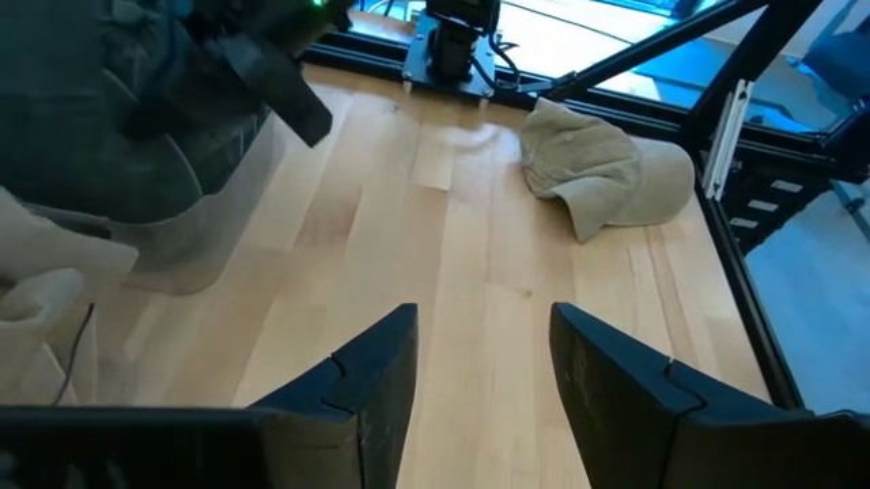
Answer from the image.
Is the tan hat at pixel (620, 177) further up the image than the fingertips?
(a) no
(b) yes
(b)

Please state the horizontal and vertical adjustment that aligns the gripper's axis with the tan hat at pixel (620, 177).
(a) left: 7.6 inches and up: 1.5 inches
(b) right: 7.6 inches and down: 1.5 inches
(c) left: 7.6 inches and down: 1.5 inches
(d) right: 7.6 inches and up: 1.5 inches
(b)

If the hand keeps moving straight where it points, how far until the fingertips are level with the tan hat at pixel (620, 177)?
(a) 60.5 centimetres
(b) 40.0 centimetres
(b)

